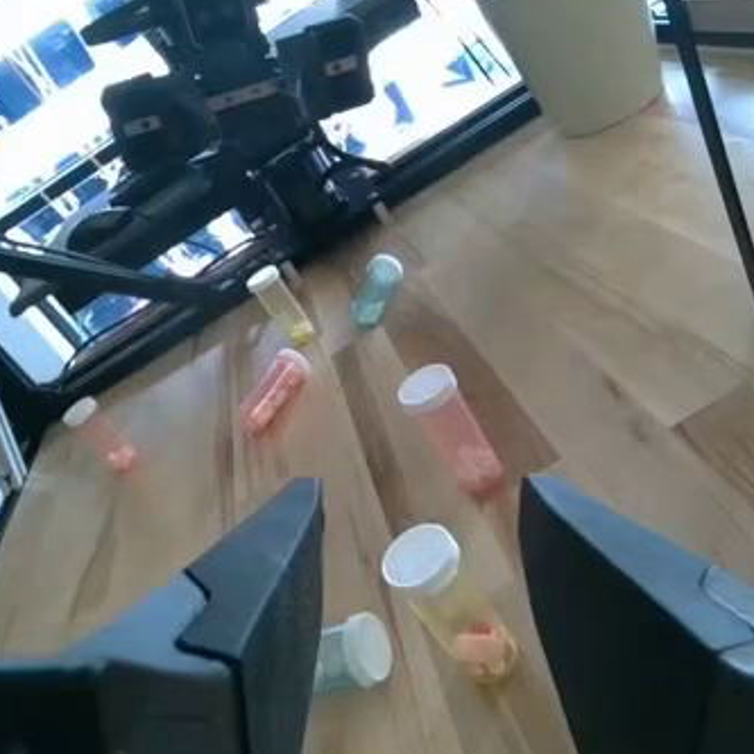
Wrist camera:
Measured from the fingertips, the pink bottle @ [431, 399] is 21 cm away.
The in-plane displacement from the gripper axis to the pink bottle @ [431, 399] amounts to 2 cm to the right and 7 cm down.
